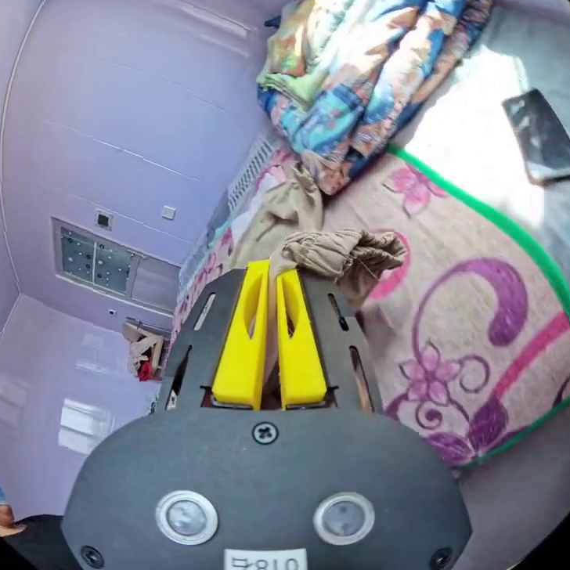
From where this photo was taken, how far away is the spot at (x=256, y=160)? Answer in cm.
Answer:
100.4
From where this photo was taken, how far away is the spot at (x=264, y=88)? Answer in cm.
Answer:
70.1
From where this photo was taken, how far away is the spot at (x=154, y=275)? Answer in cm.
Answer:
179.7
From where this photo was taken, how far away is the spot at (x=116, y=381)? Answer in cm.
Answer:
199.8
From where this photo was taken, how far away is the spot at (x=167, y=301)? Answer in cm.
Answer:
207.9
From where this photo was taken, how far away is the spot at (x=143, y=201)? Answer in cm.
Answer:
127.6
